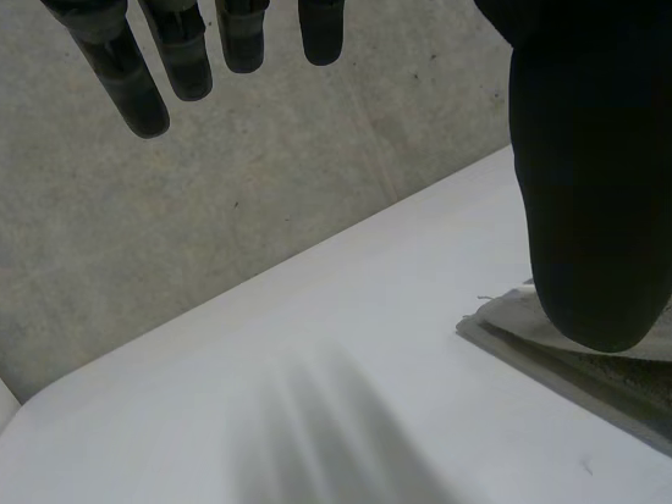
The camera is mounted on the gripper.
Checking pixel column 532, row 439 against pixel column 277, row 184, the one with less depth is pixel column 532, row 439.
Of pixel column 93, row 391 and pixel column 152, row 417, the more remote from the camera is pixel column 93, row 391.
Pixel column 406, row 278 has a depth from the camera of 0.473 m.
The depth of pixel column 82, row 314 is 0.619 m.
In the real scene, pixel column 406, row 278 and pixel column 532, row 439 are separated by 0.248 m, point to point.
From where the picture was taken, pixel column 397, row 68 is about 0.672 m away.
